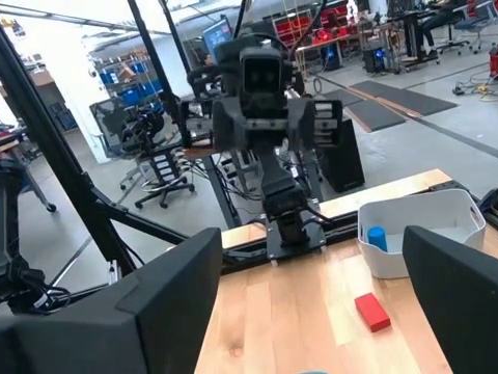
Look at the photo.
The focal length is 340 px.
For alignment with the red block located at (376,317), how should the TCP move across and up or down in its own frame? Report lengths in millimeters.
It's 120 millimeters to the right and 295 millimeters down.
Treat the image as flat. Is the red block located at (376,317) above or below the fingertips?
In the image, the red block located at (376,317) is below the fingertips.
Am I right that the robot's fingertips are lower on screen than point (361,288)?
No.
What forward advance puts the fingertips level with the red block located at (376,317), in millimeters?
About 288 millimeters, forward only.
